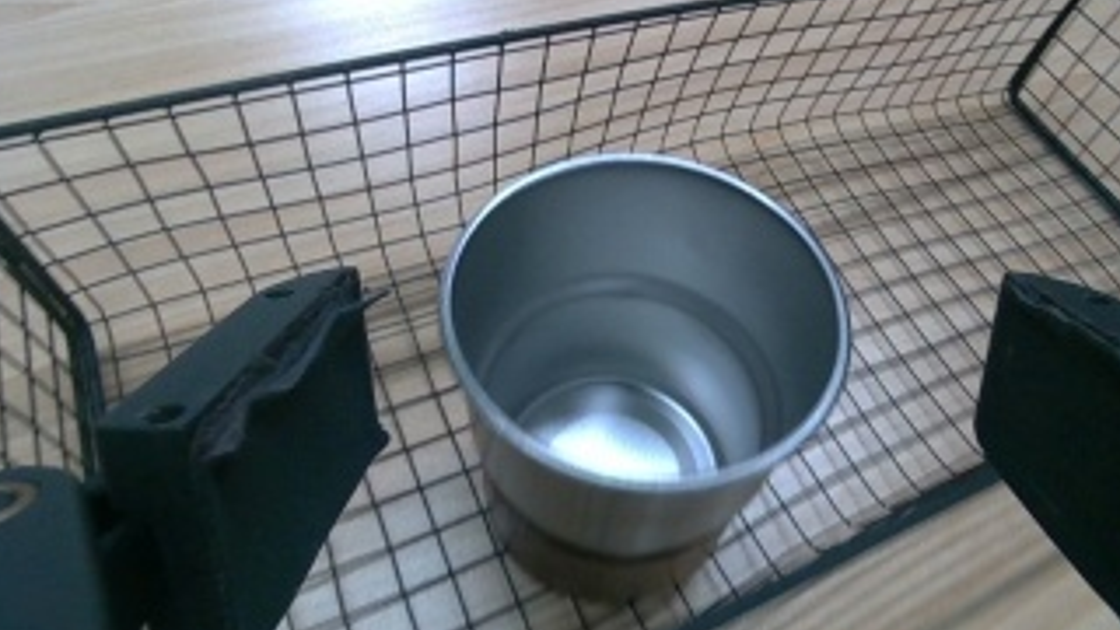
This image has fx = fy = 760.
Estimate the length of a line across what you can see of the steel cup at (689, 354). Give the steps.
Physical size ~ 7.4 cm
Edges: (471, 415), (849, 311)
Apparent size = sqrt((849 - 471)**2 + (415 - 311)**2) = 392 px
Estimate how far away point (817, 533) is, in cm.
21.5
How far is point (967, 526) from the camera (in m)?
0.223
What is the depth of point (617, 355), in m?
0.217
